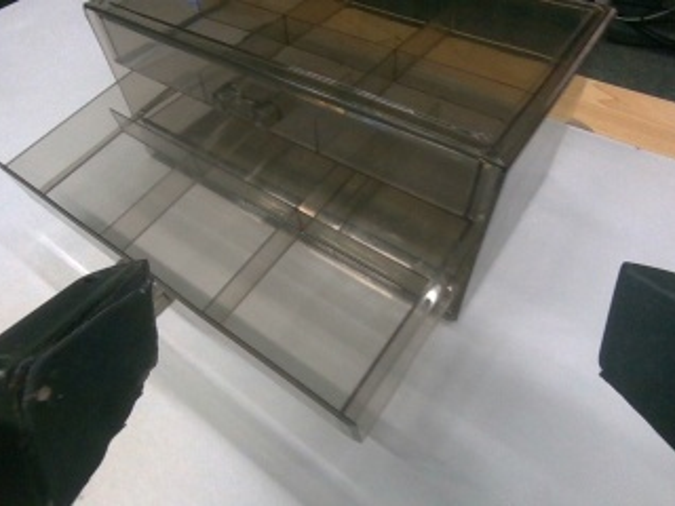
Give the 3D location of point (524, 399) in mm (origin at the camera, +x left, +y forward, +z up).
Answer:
(-84, 207, -66)

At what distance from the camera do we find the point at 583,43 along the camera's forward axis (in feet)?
0.647

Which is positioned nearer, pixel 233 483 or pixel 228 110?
pixel 233 483

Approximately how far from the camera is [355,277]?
0.822 ft

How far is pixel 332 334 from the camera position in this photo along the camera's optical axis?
0.231 metres

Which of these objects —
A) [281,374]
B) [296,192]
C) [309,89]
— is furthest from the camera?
[296,192]

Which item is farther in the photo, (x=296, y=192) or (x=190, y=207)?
(x=190, y=207)

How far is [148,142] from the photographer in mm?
295

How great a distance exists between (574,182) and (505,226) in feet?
0.335

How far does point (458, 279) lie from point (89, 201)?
23.8cm

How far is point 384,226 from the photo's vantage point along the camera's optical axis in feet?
0.698

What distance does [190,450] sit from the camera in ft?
0.653

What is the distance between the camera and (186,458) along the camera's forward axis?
0.197 metres

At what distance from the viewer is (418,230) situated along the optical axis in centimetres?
20.1

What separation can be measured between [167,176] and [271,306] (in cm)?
12.9

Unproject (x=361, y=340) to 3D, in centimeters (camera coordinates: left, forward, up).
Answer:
(-1.2, 22.8, -4.3)

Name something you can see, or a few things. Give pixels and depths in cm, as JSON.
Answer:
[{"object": "pulled-out drawer", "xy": [233, 262], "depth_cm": 26.0}]

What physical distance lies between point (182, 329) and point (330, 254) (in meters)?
0.088
